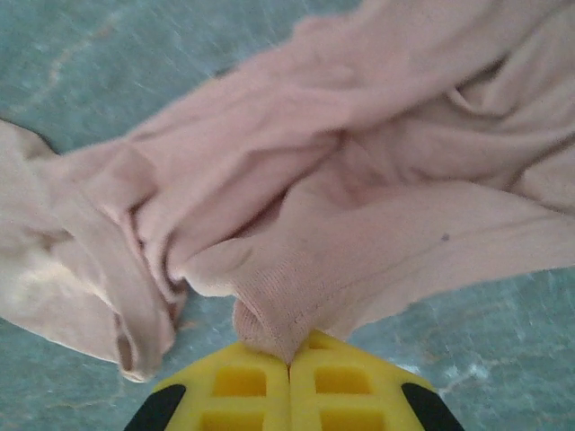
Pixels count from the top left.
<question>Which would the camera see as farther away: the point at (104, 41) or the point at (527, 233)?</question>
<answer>the point at (104, 41)</answer>
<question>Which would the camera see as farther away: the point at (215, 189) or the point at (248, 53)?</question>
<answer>the point at (248, 53)</answer>
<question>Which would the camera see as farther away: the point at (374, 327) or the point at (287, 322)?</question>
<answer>the point at (374, 327)</answer>
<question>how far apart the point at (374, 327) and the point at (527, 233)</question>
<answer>12.1 cm</answer>
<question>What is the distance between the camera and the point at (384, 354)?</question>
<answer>26.3 cm</answer>
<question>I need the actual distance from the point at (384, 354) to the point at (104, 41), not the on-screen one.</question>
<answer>34.8 cm</answer>
